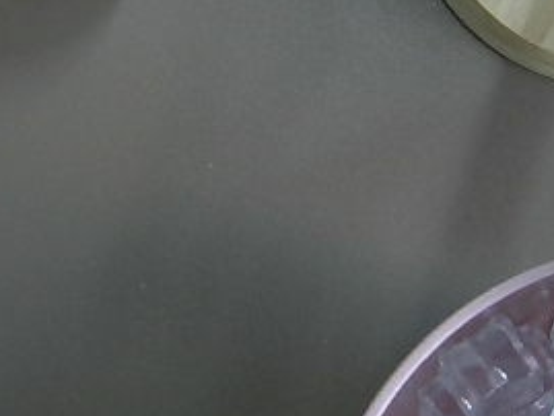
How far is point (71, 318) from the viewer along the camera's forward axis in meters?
0.339

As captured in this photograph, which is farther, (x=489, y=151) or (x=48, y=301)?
(x=489, y=151)

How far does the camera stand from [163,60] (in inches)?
14.34

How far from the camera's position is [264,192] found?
0.355 m

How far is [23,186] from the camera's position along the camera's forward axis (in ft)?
1.143

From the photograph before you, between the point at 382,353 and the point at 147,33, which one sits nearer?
the point at 382,353

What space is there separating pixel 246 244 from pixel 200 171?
0.032m

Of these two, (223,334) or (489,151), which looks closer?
(223,334)

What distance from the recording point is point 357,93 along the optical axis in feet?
1.206

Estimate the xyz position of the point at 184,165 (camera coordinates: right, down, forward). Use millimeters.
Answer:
(-35, -16, 355)

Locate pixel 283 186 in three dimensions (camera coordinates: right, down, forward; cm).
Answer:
(0.2, -0.8, 35.6)

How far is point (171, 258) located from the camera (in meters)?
0.347

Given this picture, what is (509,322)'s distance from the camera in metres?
0.280

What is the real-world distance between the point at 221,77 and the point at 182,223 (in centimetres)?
5.9

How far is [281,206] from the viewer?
1.163ft

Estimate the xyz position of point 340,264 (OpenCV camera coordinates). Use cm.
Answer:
(2.3, 2.1, 35.1)

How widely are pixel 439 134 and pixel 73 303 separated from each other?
151 mm

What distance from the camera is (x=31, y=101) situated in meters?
0.356

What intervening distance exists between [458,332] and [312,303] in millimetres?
97

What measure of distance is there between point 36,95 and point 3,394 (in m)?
0.110

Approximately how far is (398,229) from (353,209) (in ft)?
0.061
